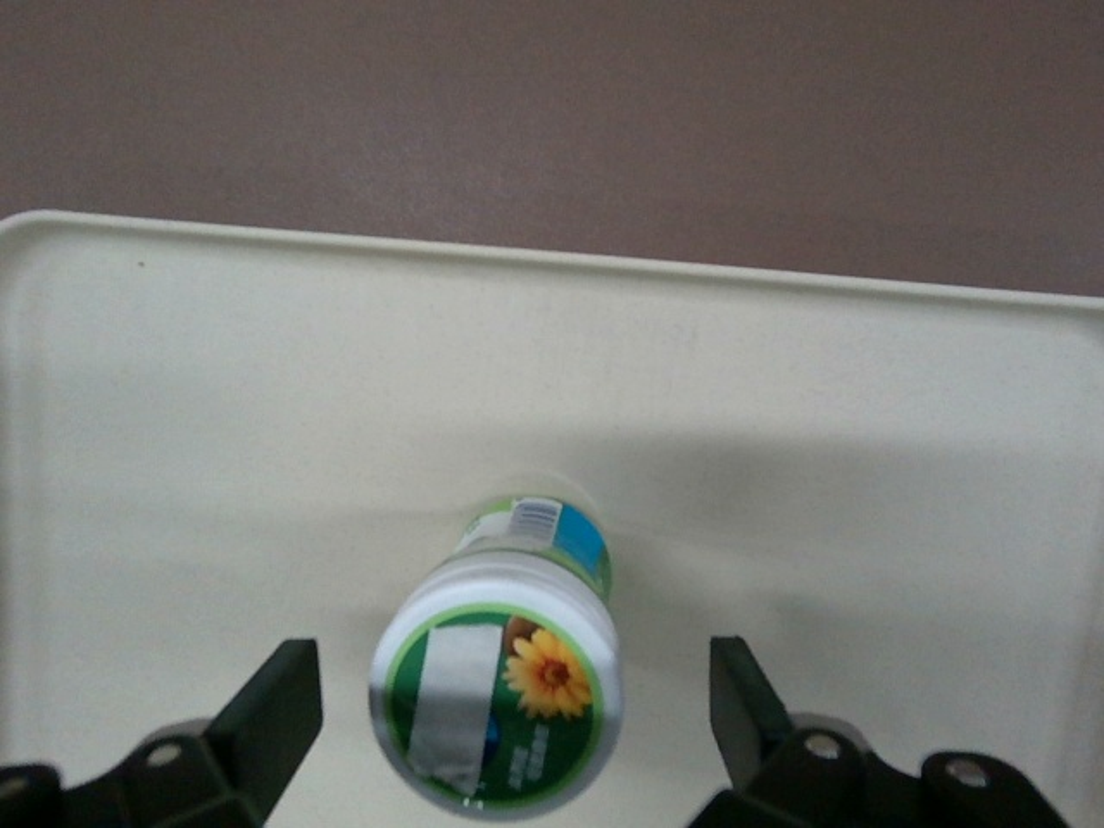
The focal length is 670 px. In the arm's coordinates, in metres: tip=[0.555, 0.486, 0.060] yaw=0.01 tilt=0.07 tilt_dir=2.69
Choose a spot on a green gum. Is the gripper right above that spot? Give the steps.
Green gum: at (499, 689)
Where the gripper would land: (518, 643)
Error right in the picture ≈ -0.002 m
Error up in the picture ≈ -0.004 m
Picture right, in the arm's axes = (cos(yaw), sin(yaw)) = (cos(0.01), sin(0.01)) = (1.000, 0.010)
Picture up, in the arm's axes = (-sin(yaw), cos(yaw)) = (-0.010, 1.000)
Move = error right × picture right + error up × picture up = -0.002 × (1.000, 0.010) + (-0.004) × (-0.010, 1.000) = (-0.002, -0.004) m
New position = tip + move = (0.555, 0.486) + (-0.002, -0.004) = (0.553, 0.482) m
Distance to move = √((-0.002)² + (-0.004)²) = 0.004 m
Lined up (within 0.02 m)? 0.004 < 0.02, so yes
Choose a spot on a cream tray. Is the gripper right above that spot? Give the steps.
Cream tray: at (207, 397)
Where the gripper would land: (518, 643)
Error right in the picture ≈ -0.114 m
Error up in the picture ≈ 0.055 m
Picture right, in the arm's axes = (cos(yaw), sin(yaw)) = (cos(0.01), sin(0.01)) = (1.000, 0.010)
Picture up, in the arm's axes = (-sin(yaw), cos(yaw)) = (-0.010, 1.000)
Move = error right × picture right + error up × picture up = -0.114 × (1.000, 0.010) + 0.055 × (-0.010, 1.000) = (-0.115, 0.054) m
New position = tip + move = (0.555, 0.486) + (-0.115, 0.054) = (0.440, 0.540) m
Distance to move = √((-0.115)² + 0.054²) = 0.127 m
Lined up (within 0.02 m)? 0.127 ≥ 0.02, so no
